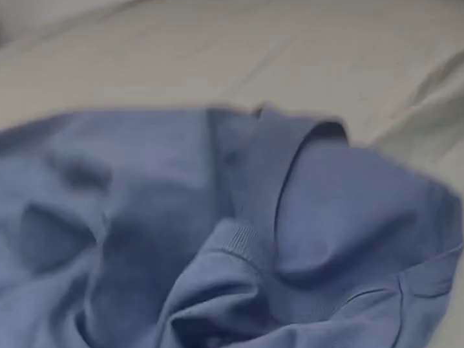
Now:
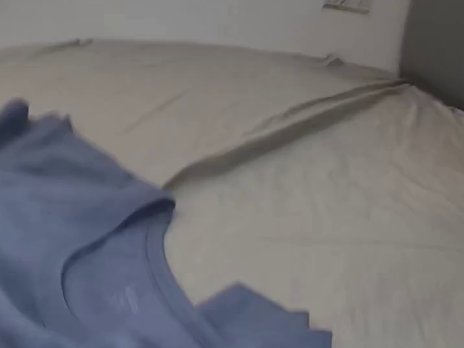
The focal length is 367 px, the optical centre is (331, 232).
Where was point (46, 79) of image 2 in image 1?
[109, 45]
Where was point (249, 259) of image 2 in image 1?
out of view
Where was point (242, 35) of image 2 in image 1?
out of view
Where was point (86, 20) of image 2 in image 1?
out of view
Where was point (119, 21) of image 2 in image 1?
out of view
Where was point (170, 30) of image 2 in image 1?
out of view
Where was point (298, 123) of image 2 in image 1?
out of view
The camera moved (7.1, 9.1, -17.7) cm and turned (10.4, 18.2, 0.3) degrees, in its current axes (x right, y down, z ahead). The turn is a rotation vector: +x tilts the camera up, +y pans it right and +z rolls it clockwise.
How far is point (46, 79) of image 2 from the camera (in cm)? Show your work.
Same point in image 1: (109, 45)
Lens distortion: too large to triangulate
Depth by eye ≈ 61.1 cm
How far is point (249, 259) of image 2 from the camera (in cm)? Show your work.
Same point in image 1: out of view, so can't triangulate
Depth by eye ≈ 26.7 cm
